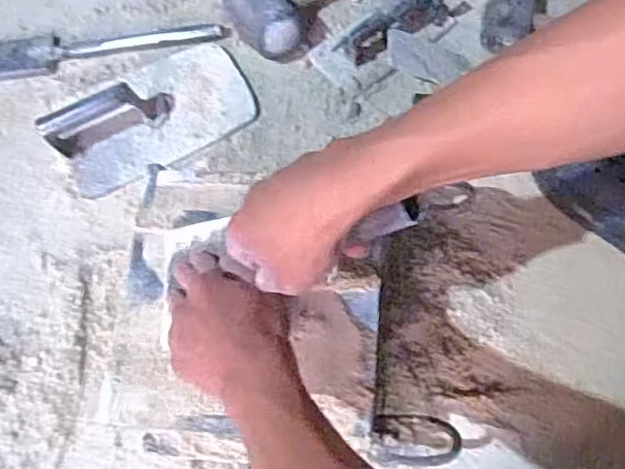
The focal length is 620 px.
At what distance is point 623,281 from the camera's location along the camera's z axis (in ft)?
2.019

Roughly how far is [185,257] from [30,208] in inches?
11.95

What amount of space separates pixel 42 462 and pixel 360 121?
0.494 metres

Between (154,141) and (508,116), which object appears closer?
(508,116)

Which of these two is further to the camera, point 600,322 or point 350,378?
point 600,322

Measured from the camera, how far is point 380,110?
72.9cm

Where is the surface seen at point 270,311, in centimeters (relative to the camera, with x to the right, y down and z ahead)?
(-2.9, 5.4, 44.1)

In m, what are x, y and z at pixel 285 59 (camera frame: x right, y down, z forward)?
(-0.033, -0.217, 0.757)

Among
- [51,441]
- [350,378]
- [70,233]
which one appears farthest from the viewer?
[70,233]

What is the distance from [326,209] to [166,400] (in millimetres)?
278

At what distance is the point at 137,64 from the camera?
78.3 cm

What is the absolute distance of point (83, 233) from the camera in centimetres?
73.4

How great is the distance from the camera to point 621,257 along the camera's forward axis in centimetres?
62.0

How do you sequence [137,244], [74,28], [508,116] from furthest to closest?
1. [74,28]
2. [137,244]
3. [508,116]

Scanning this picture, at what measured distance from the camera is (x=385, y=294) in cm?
62.9

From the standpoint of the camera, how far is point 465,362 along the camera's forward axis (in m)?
0.611

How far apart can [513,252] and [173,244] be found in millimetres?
347

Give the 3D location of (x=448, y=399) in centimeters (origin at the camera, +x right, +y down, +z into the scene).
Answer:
(13.4, 16.0, 60.2)

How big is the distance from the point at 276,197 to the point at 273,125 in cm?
38.4

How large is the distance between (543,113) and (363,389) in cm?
30.0

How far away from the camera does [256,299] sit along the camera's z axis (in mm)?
446

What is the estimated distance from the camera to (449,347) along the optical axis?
617mm
